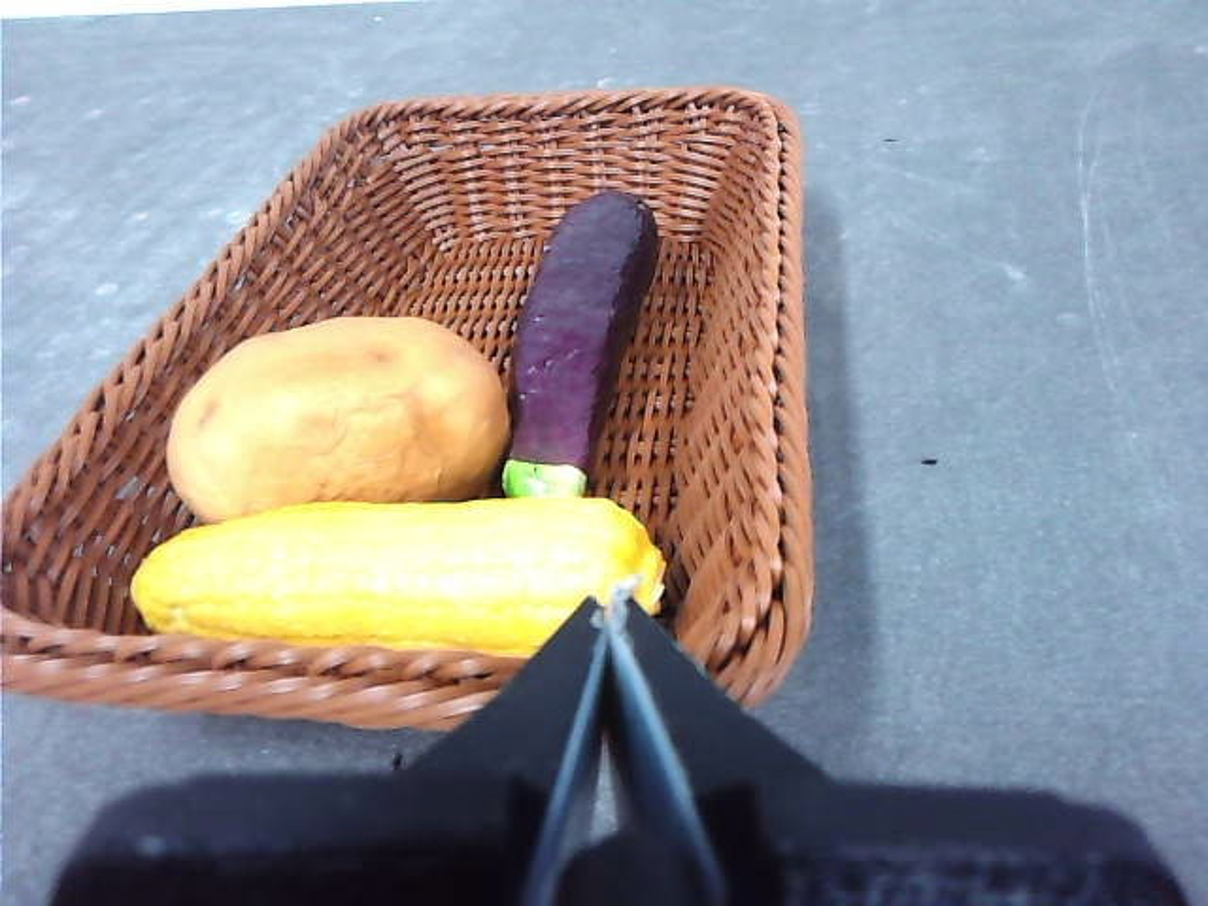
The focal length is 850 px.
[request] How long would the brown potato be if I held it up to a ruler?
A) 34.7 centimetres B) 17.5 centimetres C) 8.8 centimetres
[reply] C
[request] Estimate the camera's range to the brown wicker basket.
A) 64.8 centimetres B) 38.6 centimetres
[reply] B
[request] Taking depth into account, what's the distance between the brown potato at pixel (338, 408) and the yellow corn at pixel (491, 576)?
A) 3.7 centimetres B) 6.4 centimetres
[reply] B
